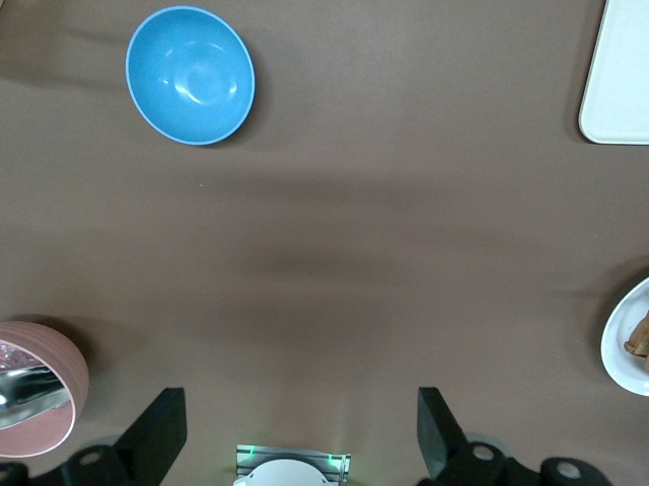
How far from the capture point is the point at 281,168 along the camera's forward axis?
492 mm

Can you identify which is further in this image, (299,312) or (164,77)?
(299,312)

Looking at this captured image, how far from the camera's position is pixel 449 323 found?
1.869 feet

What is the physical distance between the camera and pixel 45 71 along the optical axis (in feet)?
1.490

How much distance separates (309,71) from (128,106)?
0.222 meters

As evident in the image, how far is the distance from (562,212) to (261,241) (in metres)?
0.398

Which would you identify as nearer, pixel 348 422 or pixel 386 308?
pixel 386 308

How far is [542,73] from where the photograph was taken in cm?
45.1

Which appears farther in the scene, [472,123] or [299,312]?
[299,312]

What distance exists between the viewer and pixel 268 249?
0.531 metres

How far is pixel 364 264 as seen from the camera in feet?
1.764

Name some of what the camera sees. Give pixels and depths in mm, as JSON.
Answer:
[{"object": "pink bowl", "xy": [37, 391], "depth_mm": 557}]

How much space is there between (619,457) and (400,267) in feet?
1.725

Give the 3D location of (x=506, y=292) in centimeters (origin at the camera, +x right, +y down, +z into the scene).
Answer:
(25.2, 6.3, 55.1)

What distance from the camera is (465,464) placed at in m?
0.099

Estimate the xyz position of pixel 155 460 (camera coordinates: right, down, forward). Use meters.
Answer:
(-0.055, 0.068, 0.125)

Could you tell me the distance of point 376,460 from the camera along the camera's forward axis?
0.666 m

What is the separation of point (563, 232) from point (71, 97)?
64.2cm
